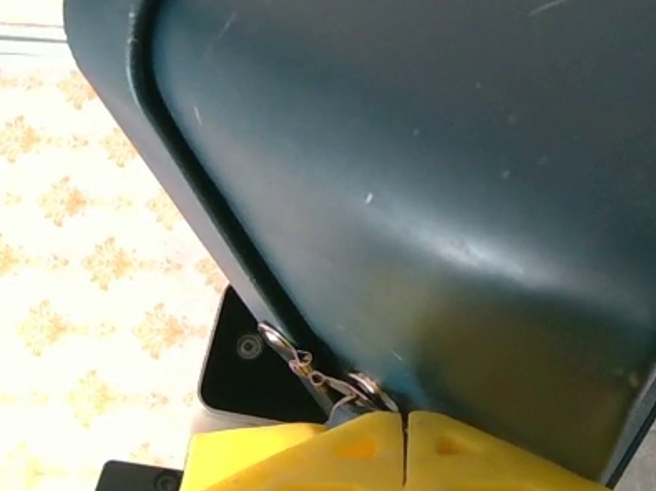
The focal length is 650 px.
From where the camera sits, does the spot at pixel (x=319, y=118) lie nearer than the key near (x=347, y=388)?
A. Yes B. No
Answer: A
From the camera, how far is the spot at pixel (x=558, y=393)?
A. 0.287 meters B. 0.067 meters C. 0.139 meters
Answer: B
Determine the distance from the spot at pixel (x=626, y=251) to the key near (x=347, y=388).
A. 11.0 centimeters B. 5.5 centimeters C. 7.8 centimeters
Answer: C
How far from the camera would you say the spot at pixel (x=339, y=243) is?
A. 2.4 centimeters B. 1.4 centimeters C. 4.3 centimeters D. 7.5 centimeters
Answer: D
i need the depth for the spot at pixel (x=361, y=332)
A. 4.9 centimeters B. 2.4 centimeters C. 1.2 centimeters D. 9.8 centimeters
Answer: D
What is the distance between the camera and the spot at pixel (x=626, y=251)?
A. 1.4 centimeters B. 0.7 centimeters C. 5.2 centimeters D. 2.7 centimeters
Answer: C
